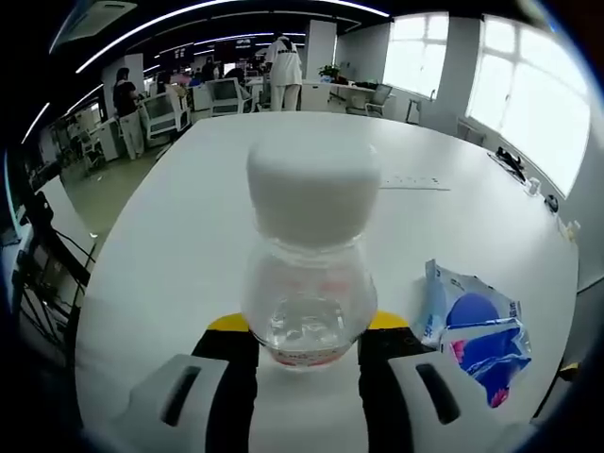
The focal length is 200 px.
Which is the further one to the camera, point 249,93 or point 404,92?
point 404,92

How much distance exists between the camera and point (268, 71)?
1918 millimetres

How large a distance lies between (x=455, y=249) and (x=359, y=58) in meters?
6.063

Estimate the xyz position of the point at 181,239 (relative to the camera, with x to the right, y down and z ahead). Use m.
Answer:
(-0.178, 0.020, 0.239)

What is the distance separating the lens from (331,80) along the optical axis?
8.886 ft

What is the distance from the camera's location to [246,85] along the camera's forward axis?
216.1 centimetres

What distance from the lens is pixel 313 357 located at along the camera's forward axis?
75 millimetres

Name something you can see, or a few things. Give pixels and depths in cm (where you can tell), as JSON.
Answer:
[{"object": "clear plastic bottle", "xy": [307, 283]}, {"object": "white table", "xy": [179, 245], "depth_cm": 23.1}, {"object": "thin strip", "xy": [415, 181], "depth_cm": 39.8}]

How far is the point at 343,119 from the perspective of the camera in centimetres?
72.2

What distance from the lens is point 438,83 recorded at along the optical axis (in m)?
2.086

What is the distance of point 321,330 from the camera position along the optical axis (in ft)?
0.236

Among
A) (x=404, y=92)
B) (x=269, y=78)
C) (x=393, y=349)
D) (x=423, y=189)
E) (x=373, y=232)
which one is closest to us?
(x=393, y=349)

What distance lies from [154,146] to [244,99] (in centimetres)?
156.9

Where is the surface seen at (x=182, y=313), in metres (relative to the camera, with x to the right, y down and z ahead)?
(-0.135, 0.096, 0.167)

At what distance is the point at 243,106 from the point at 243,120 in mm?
1745

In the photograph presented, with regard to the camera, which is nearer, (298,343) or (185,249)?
(298,343)

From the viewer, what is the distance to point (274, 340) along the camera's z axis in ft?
0.235

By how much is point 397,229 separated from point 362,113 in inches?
117.68
